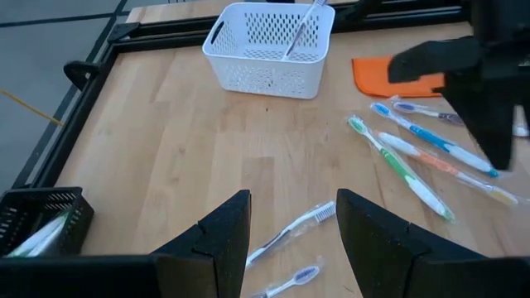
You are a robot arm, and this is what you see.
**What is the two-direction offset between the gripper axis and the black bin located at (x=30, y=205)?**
left 34.1 centimetres; down 14.1 centimetres

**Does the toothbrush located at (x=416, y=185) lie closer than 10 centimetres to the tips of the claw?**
no

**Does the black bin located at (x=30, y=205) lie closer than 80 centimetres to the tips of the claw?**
yes

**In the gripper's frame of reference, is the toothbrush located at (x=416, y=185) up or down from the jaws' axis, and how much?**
down 10.1 centimetres

